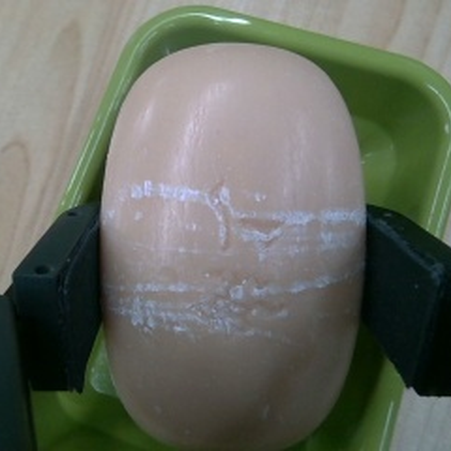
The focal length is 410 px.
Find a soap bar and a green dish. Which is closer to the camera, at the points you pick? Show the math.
Soap bar: at (233, 209), depth ≈ 6.9 cm
Green dish: at (403, 102), depth ≈ 10.6 cm
Depths: 6.9 < 10.6
Closer: soap bar
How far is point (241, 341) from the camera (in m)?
0.071
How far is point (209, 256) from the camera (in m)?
0.070
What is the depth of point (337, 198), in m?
0.072
